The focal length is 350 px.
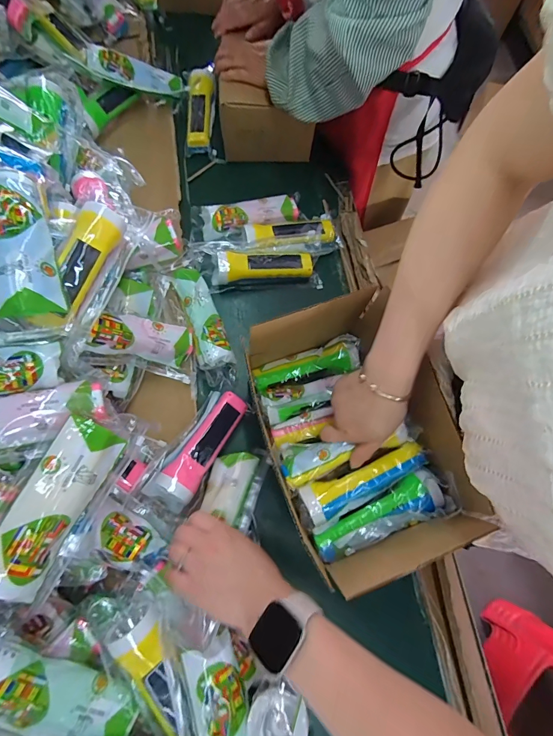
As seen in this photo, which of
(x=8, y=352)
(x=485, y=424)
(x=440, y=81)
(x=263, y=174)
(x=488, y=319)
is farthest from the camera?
(x=263, y=174)

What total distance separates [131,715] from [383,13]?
31.64 inches

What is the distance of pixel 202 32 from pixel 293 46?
416mm

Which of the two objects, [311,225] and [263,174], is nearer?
[311,225]

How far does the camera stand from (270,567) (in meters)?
0.36

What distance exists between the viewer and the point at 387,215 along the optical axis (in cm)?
78.1

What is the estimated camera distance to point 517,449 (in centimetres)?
25.8

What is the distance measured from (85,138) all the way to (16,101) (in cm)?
12.4

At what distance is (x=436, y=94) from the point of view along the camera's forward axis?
0.57 m

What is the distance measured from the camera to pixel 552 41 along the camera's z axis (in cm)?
16.8

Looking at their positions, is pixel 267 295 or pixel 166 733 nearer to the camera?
pixel 166 733

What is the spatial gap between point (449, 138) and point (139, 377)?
68.7 cm

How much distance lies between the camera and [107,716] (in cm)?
34.3

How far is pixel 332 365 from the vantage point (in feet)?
1.73

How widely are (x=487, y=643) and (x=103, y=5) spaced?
6.045 feet

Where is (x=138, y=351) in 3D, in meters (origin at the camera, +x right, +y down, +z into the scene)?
(-0.187, -0.023, 0.472)

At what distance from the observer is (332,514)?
1.354 ft

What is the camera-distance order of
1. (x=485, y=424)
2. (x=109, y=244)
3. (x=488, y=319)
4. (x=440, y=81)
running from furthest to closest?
(x=440, y=81), (x=109, y=244), (x=485, y=424), (x=488, y=319)

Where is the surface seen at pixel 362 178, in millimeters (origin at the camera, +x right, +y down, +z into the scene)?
(167, -368, 686)

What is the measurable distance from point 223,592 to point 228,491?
0.12m

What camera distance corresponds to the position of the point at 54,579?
341 millimetres

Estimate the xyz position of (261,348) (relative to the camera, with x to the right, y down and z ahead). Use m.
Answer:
(-0.020, -0.025, 0.456)
